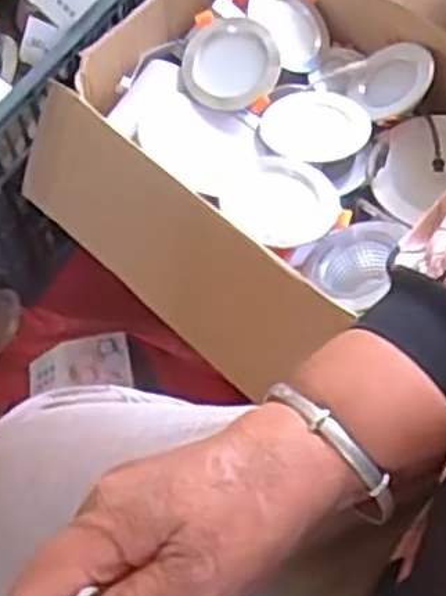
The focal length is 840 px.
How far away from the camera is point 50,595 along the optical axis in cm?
29.8

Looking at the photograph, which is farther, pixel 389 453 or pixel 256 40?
pixel 256 40

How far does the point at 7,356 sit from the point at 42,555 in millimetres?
640

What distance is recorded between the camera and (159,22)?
0.869 meters

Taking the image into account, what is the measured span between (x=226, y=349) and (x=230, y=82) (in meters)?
0.305

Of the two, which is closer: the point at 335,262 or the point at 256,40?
the point at 335,262

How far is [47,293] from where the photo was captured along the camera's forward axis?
0.944 m

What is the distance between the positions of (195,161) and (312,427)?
0.579 meters

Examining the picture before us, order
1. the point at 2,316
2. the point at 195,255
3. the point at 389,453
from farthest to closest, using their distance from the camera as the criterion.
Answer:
the point at 2,316, the point at 195,255, the point at 389,453

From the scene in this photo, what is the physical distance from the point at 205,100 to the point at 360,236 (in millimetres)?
211

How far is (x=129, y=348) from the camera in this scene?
34.59 inches

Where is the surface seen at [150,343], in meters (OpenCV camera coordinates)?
(-0.075, 0.043, 0.895)

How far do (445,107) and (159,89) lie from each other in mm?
290

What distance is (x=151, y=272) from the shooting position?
70.2cm

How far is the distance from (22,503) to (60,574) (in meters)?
0.103

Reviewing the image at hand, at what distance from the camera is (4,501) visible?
0.402 metres

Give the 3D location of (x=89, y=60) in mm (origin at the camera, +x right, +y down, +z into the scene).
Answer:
(-130, -230, 794)

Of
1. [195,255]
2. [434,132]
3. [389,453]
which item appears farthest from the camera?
[434,132]

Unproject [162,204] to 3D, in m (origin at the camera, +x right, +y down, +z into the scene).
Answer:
(-0.049, -0.077, 0.680)

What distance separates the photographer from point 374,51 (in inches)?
34.01

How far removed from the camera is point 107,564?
0.301m

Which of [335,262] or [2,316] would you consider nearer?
[335,262]

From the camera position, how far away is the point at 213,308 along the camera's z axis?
677mm
